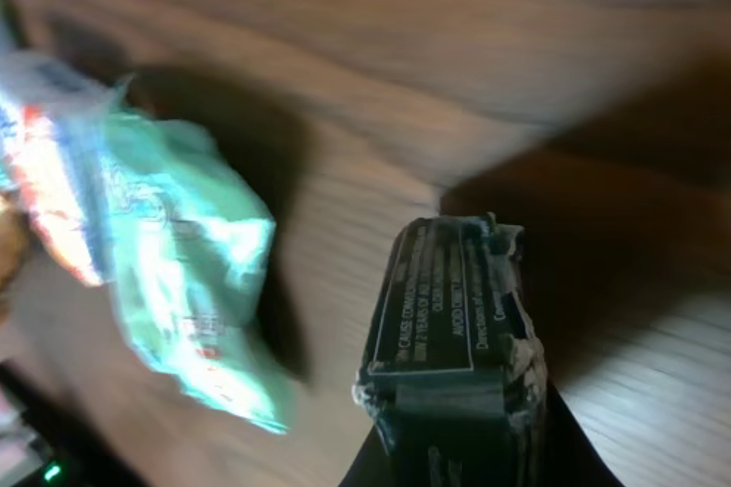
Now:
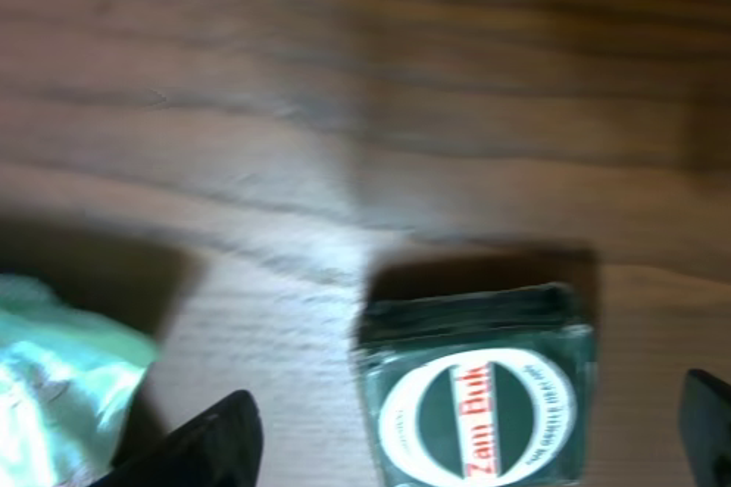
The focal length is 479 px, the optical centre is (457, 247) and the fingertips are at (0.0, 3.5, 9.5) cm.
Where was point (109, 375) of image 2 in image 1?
[235, 233]
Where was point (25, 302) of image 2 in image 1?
[187, 145]
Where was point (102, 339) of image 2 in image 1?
[223, 190]
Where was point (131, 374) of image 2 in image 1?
[253, 238]
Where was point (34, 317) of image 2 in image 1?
[182, 156]
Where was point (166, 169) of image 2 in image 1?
[301, 24]
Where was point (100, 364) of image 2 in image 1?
[220, 214]
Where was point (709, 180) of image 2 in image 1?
out of view
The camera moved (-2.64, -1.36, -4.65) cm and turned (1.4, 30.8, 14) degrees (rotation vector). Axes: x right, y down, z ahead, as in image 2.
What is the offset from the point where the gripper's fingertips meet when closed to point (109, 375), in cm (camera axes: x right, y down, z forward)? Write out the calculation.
In image 1: (235, 233)
Lens distortion: small
Corrected for the turn = (235, 233) rotated by (-1.4, -30.8, -14) degrees = (-233, 372)
Parallax in x = -233 - 109 = -342 px
Pixels from centre = -233 - 457 = -690 px
Depth = (focal length * move right - pixels from centre * move ahead) / parallax = (479 * (-2.64) - (-690) * (-4.65)) / (-342) = (-1264.56 - 3208.5) / (-342) = -4473.06 / (-342) = 13.1 cm
Right of the camera = (x - centre x) * depth / focal length = (109 - 457) * 13.1 / 479 = -9.5 cm
Down from the camera = (y - centre y) * depth / focal length = (375 - 247) * 13.1 / 479 = 3.5 cm
Offset = (right, down, depth) - fingertips = (-9.5, 3.5, 13.1) - (0.0, 3.5, 9.5) = (-9.5, 0.0, 3.6) cm
Is that point where the fingertips would close? no
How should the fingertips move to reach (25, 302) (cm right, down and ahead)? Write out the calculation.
In image 1: (187, 145)
Lens distortion: small
Corrected for the turn = (187, 145) rotated by (-1.4, -30.8, -14) degrees = (-412, 252)
Parallax in x = -412 - 25 = -437 px
Pixels from centre = -412 - 457 = -869 px
Depth = (focal length * move right - pixels from centre * move ahead) / parallax = (479 * (-2.64) - (-869) * (-4.65)) / (-437) = (-1264.56 - 4040.85) / (-437) = -5305.41 / (-437) = 12.1 cm
Right of the camera ~ -11.1 cm
Down from the camera ~ 1.4 cm
Offset = (right, down, depth) - fingertips = (-11.1, 1.4, 12.1) - (0.0, 3.5, 9.5) = (-11.1, -2.1, 2.6) cm
Is that point where the fingertips would close? no
